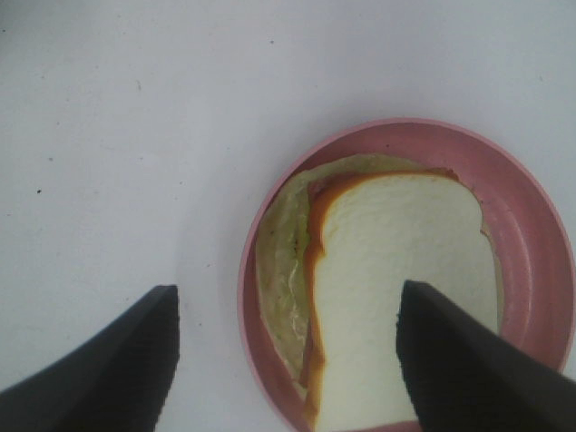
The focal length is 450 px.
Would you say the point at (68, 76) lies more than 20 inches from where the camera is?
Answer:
no
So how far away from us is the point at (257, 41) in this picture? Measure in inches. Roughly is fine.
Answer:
about 11 inches
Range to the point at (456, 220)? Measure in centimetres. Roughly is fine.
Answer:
about 25 centimetres
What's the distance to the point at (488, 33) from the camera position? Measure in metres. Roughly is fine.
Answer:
about 0.31 metres
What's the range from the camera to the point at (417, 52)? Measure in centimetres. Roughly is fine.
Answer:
about 31 centimetres
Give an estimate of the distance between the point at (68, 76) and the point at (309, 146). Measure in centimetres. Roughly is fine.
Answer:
about 15 centimetres
